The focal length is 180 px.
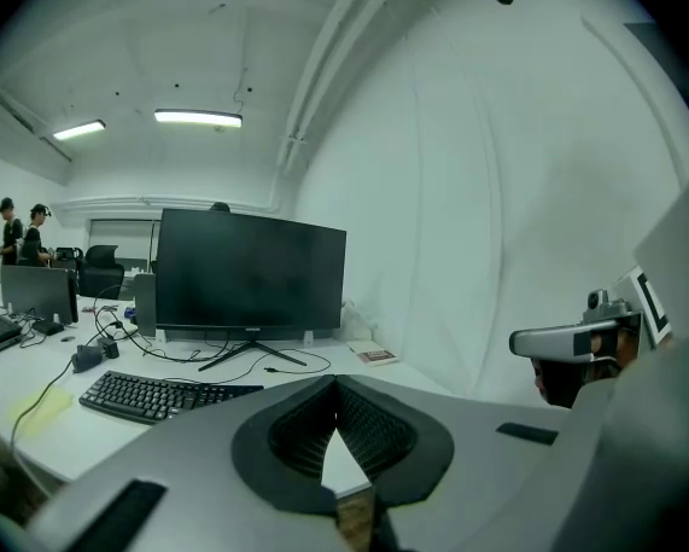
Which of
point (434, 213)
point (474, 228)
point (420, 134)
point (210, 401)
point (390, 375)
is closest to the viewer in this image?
point (210, 401)

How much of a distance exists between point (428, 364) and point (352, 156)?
1.452 m

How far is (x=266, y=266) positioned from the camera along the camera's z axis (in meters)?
0.521

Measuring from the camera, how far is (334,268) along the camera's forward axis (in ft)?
2.076

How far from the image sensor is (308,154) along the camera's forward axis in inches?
105.42

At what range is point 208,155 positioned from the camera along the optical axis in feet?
7.338

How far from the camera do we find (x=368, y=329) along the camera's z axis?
0.828 m

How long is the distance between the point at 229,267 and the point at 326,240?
12.54 inches

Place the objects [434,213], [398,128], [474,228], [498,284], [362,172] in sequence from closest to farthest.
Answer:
1. [498,284]
2. [474,228]
3. [434,213]
4. [398,128]
5. [362,172]

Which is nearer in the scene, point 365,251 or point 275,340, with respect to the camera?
point 275,340

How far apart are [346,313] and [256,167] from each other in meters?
3.107

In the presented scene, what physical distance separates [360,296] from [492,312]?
676 mm

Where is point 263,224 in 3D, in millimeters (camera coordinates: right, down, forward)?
(-242, -160, 512)

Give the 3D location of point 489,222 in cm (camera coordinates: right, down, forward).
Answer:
(40.9, -15.4, 43.9)

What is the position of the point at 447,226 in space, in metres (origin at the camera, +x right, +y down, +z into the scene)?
(0.345, -0.169, 0.569)

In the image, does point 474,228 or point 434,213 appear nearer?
point 474,228

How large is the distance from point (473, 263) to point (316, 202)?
190.0 cm

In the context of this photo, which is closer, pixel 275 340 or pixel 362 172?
pixel 275 340

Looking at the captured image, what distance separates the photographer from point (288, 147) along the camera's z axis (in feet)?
7.702

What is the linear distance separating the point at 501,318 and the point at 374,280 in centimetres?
58.7

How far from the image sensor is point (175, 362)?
376 mm

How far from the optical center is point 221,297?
460 mm

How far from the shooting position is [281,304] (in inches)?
21.55
